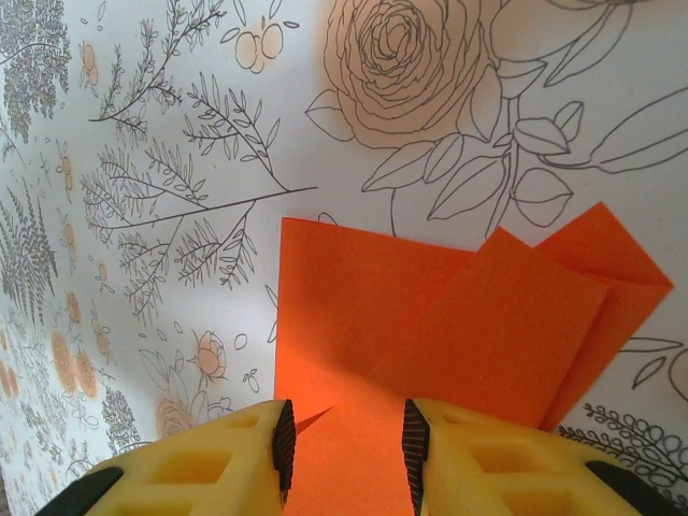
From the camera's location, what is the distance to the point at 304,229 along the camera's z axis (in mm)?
107

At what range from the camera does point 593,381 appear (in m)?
0.069

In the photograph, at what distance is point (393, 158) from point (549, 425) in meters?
0.058

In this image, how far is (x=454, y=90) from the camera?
3.02 inches

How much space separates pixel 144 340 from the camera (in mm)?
181

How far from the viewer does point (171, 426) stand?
0.584 feet

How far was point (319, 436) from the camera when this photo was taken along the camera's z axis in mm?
110

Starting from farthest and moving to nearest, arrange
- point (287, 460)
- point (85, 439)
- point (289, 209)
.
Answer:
1. point (85, 439)
2. point (289, 209)
3. point (287, 460)

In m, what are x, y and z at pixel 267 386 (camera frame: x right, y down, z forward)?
(-0.025, 0.039, 0.128)

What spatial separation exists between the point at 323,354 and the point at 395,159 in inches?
2.01

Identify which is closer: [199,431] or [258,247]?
[199,431]

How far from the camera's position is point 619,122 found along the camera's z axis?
0.061 metres

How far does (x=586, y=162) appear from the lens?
65mm

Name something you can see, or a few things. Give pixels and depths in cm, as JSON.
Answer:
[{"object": "paper", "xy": [430, 312], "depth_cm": 8.4}]

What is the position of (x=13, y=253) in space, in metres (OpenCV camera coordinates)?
(-0.248, -0.003, 0.308)

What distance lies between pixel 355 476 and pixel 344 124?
8.5 cm

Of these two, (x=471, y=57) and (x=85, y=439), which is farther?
(x=85, y=439)

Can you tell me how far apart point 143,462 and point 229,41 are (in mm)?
104
